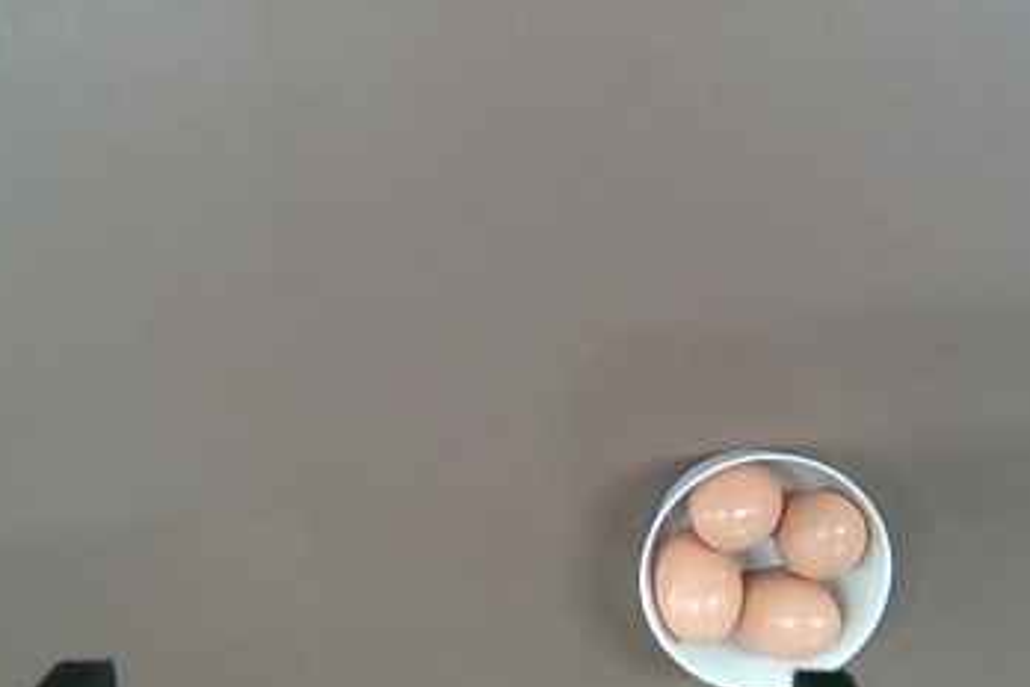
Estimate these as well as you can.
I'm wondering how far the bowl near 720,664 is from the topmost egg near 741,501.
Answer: In the real scene, the topmost egg near 741,501 and the bowl near 720,664 are separated by 0.083 m, point to point.
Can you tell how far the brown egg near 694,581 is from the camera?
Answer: From where the picture was taken, the brown egg near 694,581 is about 0.533 m away.
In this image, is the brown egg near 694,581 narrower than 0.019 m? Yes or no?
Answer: No
